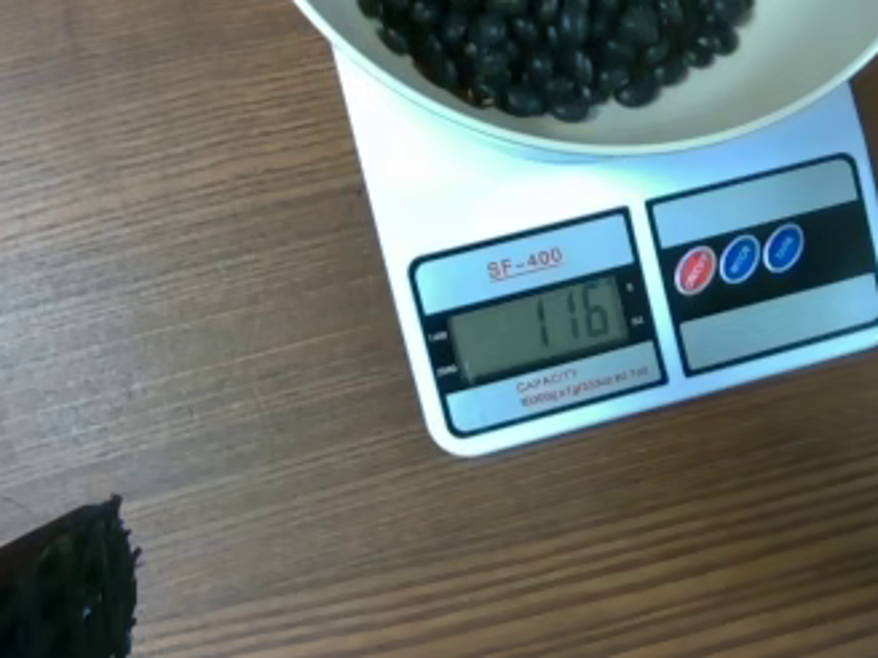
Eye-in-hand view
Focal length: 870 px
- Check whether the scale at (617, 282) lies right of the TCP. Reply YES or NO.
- YES.
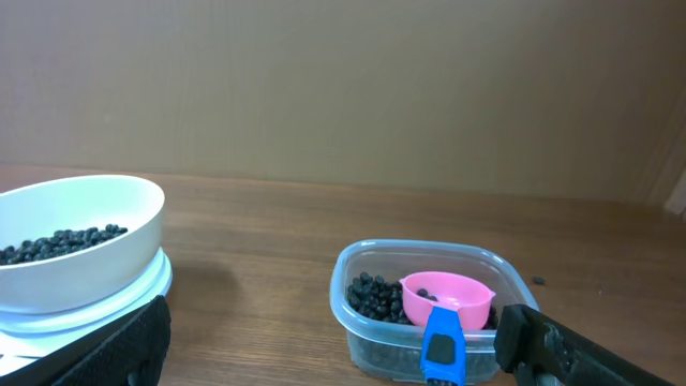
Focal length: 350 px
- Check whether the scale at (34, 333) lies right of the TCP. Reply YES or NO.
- NO.
